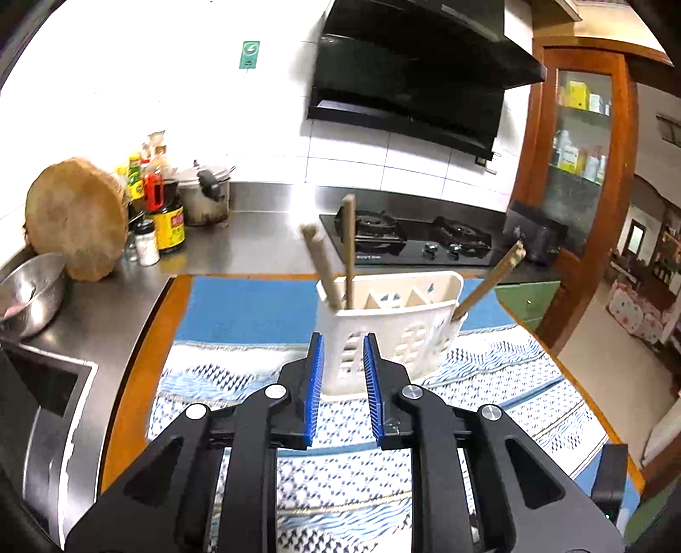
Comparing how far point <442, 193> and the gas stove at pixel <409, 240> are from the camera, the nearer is the gas stove at pixel <409, 240>.
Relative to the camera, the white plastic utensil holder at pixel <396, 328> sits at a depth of twenty-six centimetres.
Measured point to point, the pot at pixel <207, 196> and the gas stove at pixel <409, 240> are seventy centimetres apart.
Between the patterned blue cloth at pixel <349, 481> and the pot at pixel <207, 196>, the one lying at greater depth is the pot.
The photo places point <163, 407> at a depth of twenty-three centimetres.
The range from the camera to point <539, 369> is thirty-seven centimetres.
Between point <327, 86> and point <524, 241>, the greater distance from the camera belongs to point <524, 241>.
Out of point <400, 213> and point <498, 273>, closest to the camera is point <498, 273>.
